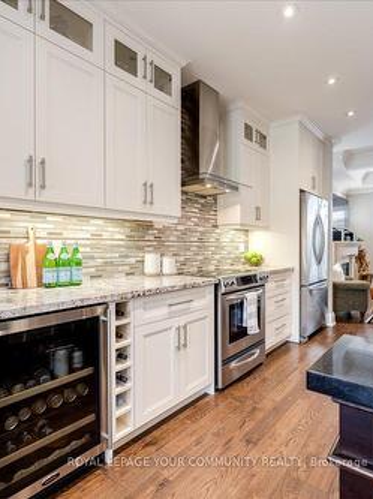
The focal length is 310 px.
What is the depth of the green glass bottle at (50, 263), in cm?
186.5
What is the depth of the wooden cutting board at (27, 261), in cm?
182.6
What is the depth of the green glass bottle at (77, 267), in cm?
199.7
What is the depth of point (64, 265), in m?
1.938
